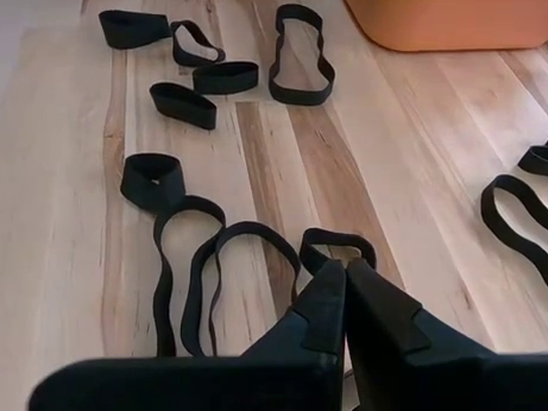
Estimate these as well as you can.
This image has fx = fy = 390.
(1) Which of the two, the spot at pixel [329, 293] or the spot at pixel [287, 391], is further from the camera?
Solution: The spot at pixel [329, 293].
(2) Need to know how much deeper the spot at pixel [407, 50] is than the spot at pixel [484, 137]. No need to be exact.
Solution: ~0.06m.
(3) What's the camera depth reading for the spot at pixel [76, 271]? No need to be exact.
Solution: ~0.24m.
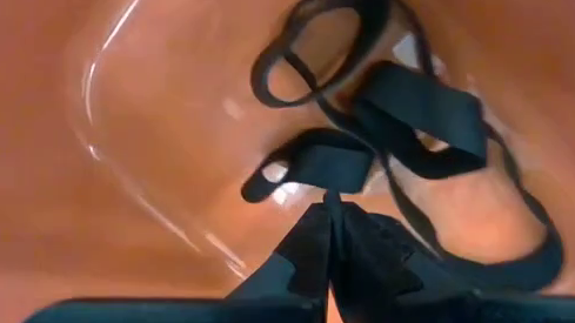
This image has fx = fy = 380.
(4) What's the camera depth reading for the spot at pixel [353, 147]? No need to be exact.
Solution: ~0.16m.
